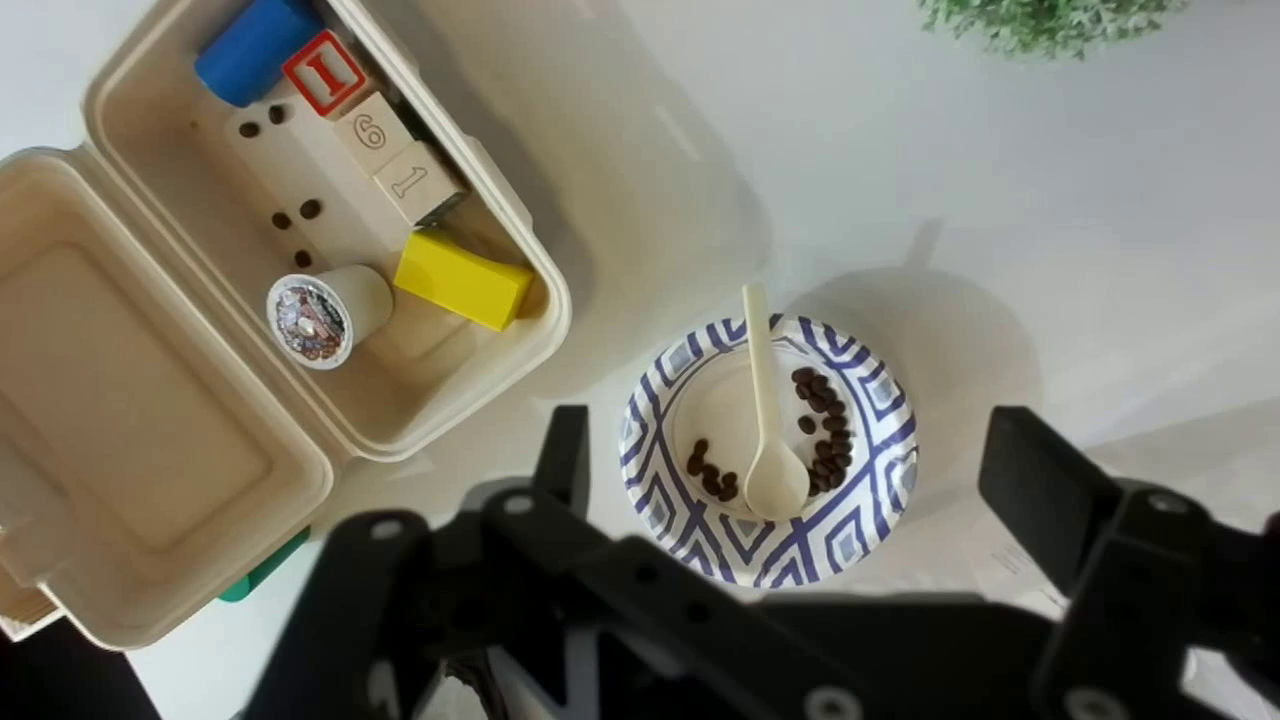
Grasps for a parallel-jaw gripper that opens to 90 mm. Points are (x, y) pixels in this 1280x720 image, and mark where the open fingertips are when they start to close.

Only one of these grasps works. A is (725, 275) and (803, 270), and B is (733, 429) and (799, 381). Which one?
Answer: B

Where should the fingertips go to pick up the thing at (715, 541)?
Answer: [[739, 434], [811, 430]]

